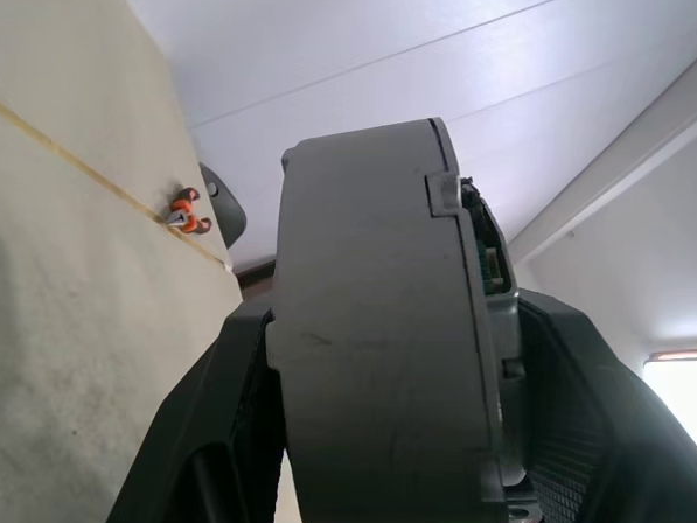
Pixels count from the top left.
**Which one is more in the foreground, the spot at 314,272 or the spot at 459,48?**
The spot at 314,272.

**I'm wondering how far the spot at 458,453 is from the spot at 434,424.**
5 mm.

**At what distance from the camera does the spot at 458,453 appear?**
62 mm.

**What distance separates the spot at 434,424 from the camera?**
63 mm.

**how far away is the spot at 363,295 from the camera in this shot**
69 mm.

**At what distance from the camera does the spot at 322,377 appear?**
66 mm.

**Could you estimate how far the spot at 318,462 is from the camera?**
66 mm.

